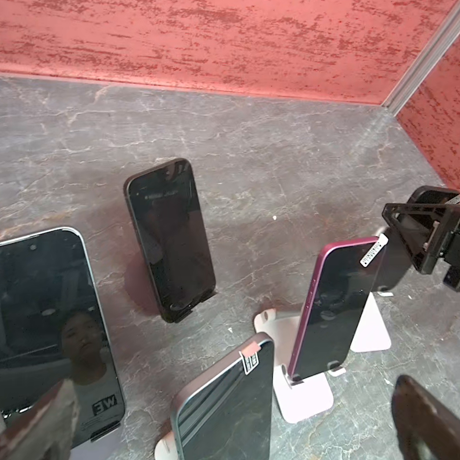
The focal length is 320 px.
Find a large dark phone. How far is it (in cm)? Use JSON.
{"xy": [161, 191], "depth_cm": 28.9}
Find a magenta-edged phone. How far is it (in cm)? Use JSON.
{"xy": [343, 280], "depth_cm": 27.5}
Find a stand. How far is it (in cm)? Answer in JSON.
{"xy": [164, 452], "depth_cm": 28.5}
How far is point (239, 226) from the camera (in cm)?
45.9
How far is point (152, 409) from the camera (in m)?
0.304
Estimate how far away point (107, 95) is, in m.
0.529
